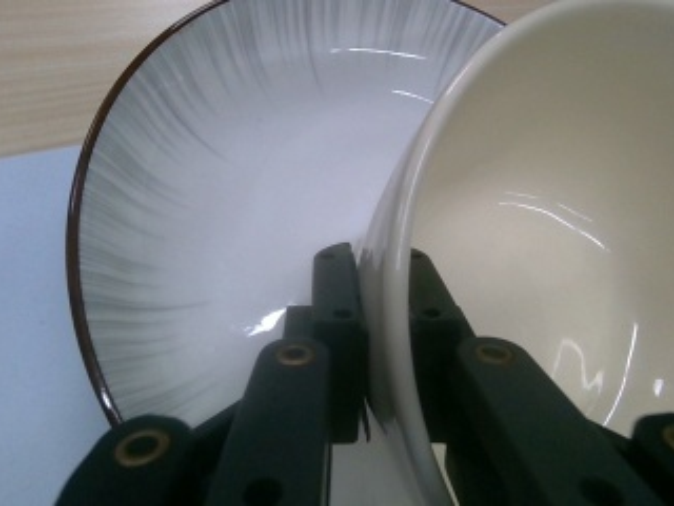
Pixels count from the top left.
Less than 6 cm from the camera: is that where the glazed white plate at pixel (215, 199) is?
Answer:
No
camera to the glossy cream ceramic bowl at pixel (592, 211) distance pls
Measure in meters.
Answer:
0.131 m
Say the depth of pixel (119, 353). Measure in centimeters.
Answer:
9.1 cm
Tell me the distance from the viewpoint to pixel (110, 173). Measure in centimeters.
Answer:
10.3 cm
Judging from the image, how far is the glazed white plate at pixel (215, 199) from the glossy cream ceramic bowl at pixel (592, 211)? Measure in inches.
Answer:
4.2 in
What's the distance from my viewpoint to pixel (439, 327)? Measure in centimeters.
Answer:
7.2 cm
